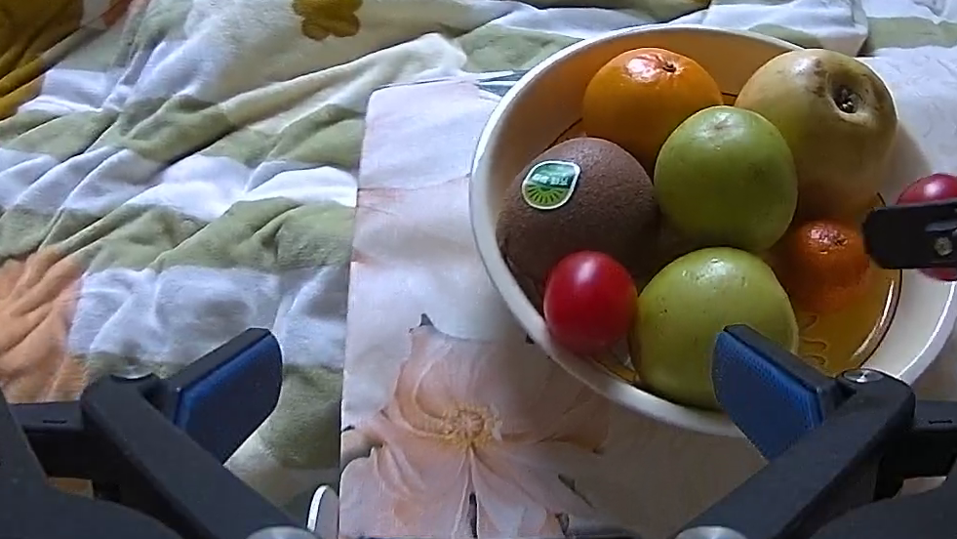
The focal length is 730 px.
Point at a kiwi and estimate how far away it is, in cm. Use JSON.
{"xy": [557, 209], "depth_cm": 23.8}
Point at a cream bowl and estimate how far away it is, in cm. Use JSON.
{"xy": [541, 107], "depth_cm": 30.1}
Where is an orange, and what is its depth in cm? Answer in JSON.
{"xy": [817, 262], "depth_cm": 23.9}
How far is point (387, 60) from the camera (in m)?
0.638
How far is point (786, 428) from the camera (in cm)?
10.3
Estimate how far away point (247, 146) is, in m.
0.588
